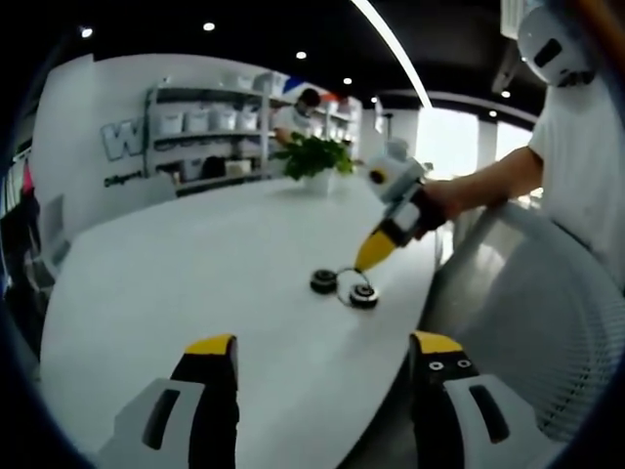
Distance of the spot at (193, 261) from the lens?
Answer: 367 millimeters.
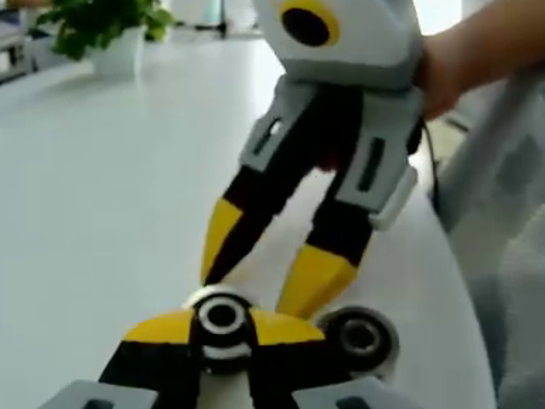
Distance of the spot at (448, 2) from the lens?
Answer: 3670 millimeters.
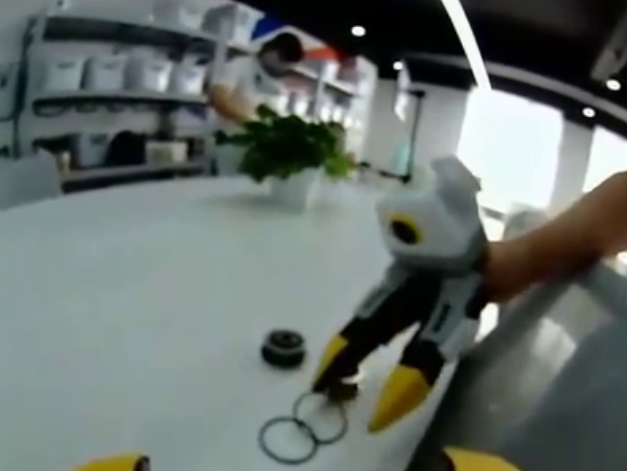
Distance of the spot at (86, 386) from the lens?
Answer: 214 millimeters.
